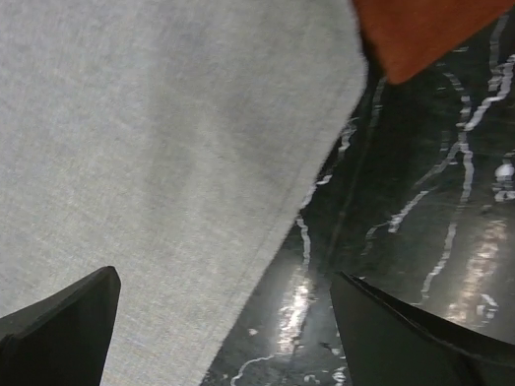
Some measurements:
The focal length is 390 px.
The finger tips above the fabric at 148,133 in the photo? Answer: No.
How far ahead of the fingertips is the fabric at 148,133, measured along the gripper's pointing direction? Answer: 4.2in.
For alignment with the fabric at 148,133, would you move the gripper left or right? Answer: Left.
